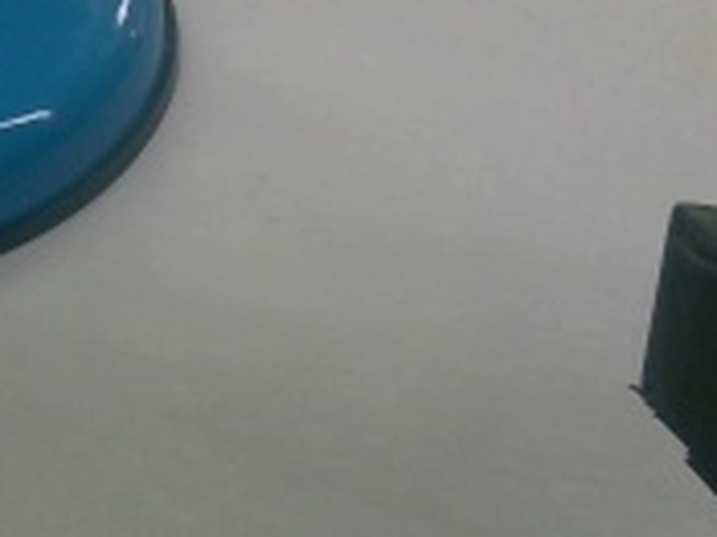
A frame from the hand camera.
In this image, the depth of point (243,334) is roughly 18.4cm.
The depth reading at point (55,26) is 20.6cm.
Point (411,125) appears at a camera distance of 22.3cm.
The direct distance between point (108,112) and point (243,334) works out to 6.3cm.
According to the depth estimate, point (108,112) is 20.2cm from the camera.
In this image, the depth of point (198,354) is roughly 18.0cm.
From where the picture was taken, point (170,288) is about 19.0cm away.
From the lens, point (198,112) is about 22.3cm away.
